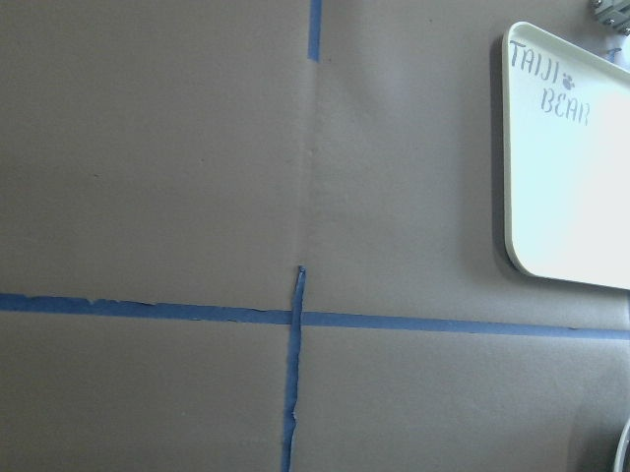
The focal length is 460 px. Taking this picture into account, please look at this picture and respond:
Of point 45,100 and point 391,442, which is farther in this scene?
point 391,442

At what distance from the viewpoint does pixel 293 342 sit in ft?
1.07

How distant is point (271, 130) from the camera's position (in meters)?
0.34

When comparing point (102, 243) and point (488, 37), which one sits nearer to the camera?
point (102, 243)

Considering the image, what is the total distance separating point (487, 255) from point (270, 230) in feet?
0.70

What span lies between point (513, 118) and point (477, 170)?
8.2 centimetres

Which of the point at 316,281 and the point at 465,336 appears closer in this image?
the point at 316,281

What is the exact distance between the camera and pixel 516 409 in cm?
40.9

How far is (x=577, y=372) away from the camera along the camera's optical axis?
17.74 inches

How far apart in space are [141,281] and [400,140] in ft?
0.79

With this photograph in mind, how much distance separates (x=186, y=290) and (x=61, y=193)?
3.77 inches

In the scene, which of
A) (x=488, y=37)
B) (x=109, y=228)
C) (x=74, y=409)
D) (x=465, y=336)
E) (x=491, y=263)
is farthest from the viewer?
(x=488, y=37)

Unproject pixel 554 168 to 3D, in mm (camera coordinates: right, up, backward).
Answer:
(252, 74, -482)

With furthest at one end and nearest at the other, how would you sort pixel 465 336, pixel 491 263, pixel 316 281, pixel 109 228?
pixel 491 263 → pixel 465 336 → pixel 316 281 → pixel 109 228

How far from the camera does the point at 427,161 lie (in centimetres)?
40.8

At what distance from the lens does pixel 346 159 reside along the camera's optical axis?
371 millimetres

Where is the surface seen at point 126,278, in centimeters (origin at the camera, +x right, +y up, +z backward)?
(-11.8, -2.5, -28.6)

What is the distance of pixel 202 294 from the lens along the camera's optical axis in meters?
0.30

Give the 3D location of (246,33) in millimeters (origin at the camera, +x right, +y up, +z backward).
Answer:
(-52, 156, -349)

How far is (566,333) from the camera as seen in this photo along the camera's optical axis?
0.45m

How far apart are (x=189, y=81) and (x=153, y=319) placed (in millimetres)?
166

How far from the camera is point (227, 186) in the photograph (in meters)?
0.32

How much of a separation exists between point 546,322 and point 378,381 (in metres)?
0.20
